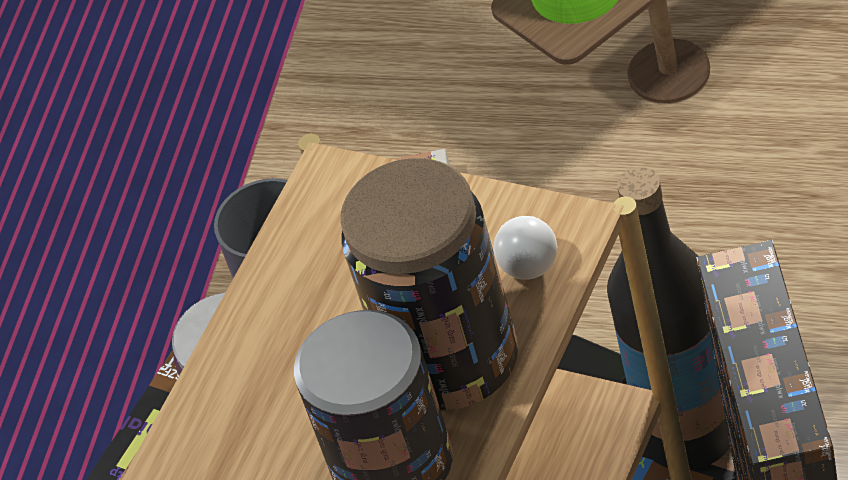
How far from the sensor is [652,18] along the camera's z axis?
2289mm

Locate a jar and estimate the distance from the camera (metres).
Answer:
(432,273), 1.536 metres

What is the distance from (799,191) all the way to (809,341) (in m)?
0.156

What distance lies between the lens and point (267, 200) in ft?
7.333

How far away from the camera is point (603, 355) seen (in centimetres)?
215.9

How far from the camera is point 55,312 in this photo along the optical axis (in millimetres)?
3200

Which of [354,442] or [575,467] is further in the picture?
[575,467]

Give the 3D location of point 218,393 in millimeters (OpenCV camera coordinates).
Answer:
(-128, 96, 1680)

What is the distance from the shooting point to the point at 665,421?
188.2cm

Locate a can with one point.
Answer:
(372,400)

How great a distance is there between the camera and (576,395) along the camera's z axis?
1.881m

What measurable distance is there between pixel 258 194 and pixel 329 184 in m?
0.461

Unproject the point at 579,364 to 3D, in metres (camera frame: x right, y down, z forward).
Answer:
(0.125, 0.100, 2.158)

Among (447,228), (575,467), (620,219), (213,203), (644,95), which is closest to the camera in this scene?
(447,228)

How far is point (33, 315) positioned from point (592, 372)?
3.973 ft

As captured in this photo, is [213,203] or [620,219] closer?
[620,219]

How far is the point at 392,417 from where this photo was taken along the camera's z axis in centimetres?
152.6

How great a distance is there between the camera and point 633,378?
201.7cm

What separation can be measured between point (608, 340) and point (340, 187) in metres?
0.472
